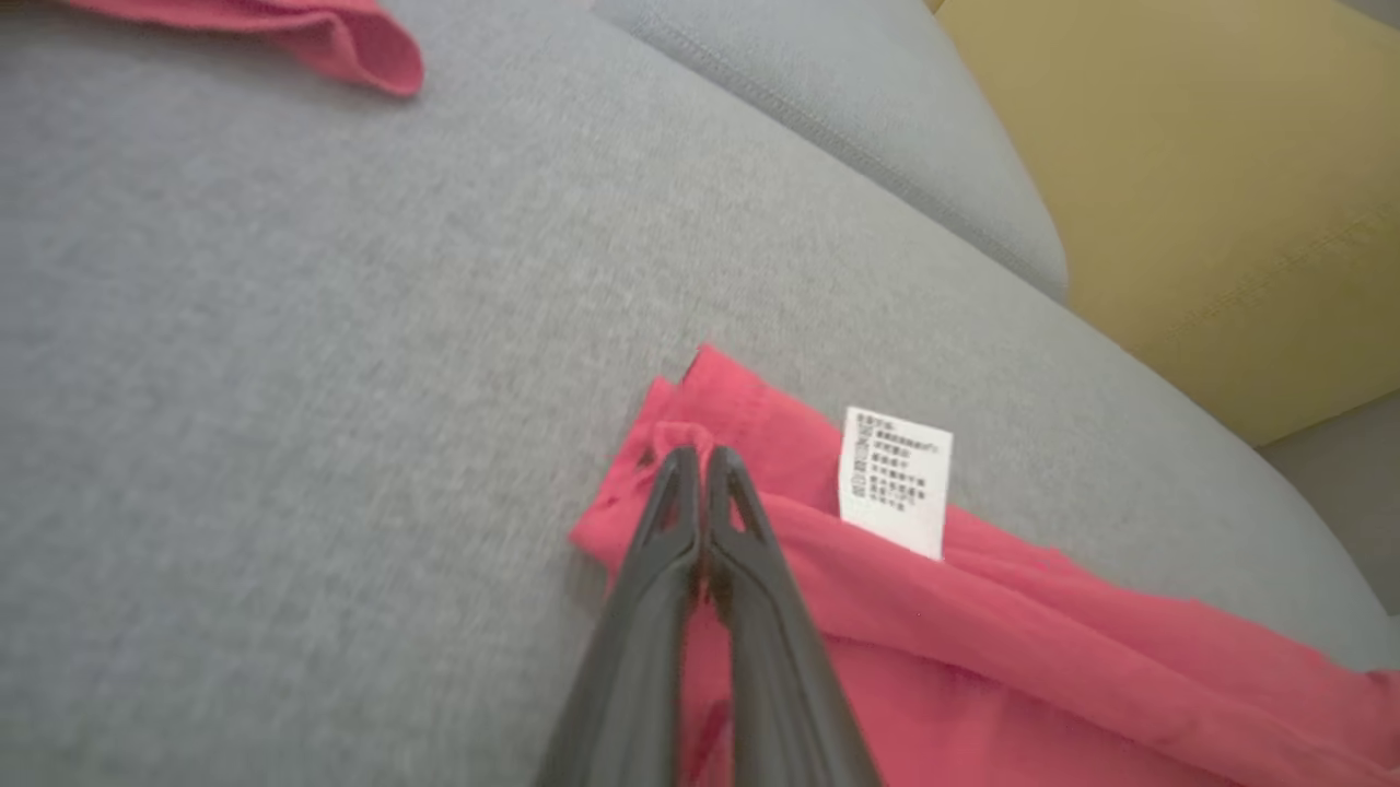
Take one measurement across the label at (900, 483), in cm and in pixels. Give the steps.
Real span ≈ 2.7 cm
Edges: (838, 478), (947, 488)
Apparent span = √((947 - 838)² + (488 - 478)²) = 109 px
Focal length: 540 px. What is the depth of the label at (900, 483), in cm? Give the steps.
Distance = focal length × real span / apparent span = 540 × 2.7 / 109 = 13.4 cm
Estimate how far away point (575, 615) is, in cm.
10.1
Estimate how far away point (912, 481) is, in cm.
12.5
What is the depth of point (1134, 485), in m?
0.237
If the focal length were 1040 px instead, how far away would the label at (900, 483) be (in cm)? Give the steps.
Distance = focal length × real span / apparent span = 1040 × 2.7 / 109 = 25.8 cm
